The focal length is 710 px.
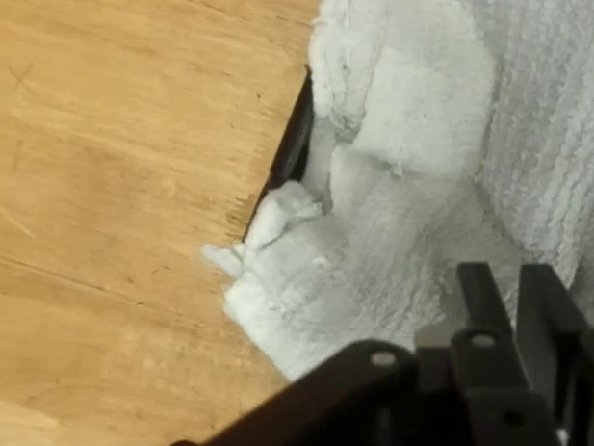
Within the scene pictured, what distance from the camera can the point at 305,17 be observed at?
1.108 feet

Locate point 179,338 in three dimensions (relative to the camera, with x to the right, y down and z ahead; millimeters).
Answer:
(-61, 61, 384)

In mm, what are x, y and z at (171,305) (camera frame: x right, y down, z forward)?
(-64, 43, 381)

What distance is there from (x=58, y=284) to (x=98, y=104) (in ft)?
0.32

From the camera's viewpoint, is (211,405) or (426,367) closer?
(426,367)

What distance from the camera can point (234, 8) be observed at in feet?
1.12

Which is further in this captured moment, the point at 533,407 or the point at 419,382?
the point at 419,382

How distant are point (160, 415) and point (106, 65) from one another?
186 millimetres

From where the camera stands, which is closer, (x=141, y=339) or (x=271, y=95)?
(x=271, y=95)

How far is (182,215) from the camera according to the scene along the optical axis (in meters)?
0.37

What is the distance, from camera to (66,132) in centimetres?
36.7

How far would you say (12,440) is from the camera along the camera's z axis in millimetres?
412

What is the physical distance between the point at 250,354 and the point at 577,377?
0.27m

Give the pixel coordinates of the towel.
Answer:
(581,76)

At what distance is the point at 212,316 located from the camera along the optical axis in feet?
1.24

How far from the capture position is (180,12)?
1.135 feet

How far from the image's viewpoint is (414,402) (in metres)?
0.12

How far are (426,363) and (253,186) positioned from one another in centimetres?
24.1
